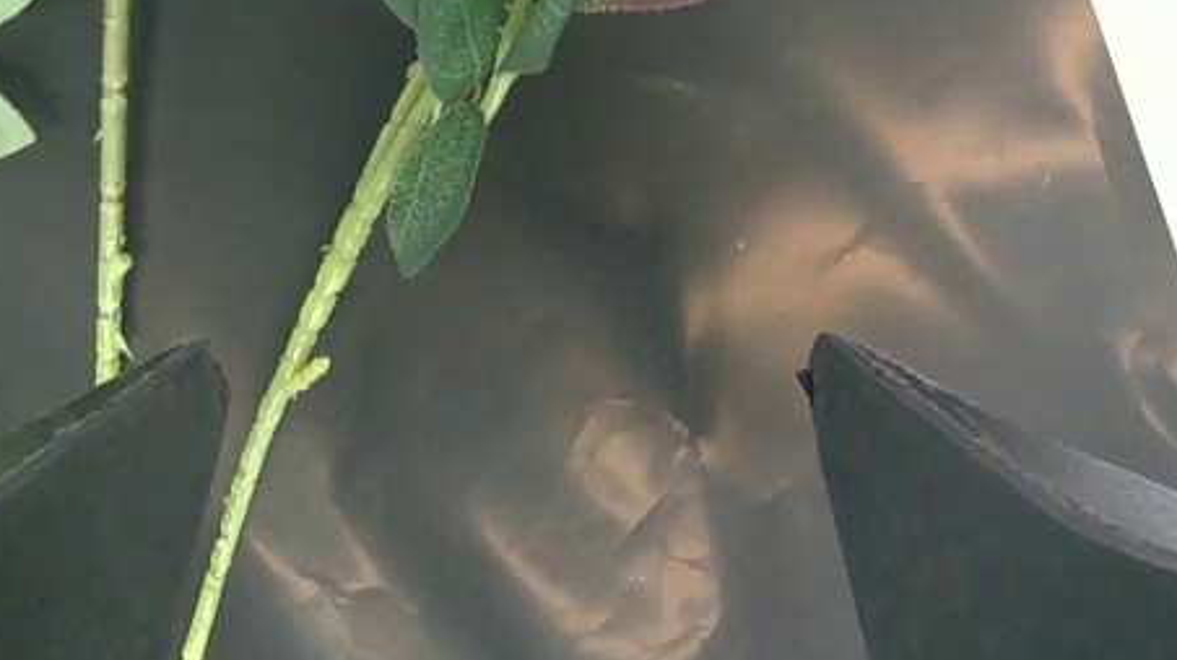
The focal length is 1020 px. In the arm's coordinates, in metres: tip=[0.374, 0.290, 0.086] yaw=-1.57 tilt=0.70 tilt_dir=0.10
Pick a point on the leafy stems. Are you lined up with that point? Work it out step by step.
Leafy stems: at (352, 211)
Going straight down, the gripper lands at: (548, 263)
Offset right in the image ≈ -0.039 m
Offset up in the image ≈ 0.012 m
Image right, in the arm's axes = (cos(yaw), sin(yaw)) = (cos(-1.57), sin(-1.57)) = (0.001, -1.000)
Image up, in the arm's axes = (-sin(yaw), cos(yaw)) = (1.000, 0.001)
Move = offset right × image right + offset up × image up = -0.039 × (0.001, -1.000) + 0.012 × (1.000, 0.001) = (0.012, 0.039) m
Goal = tip + move = (0.374, 0.290) + (0.012, 0.039) = (0.386, 0.329) m
Distance to move = √(0.012² + 0.039²) = 0.041 m
Lined up (within 0.02 m)? 0.041 ≥ 0.02, so no
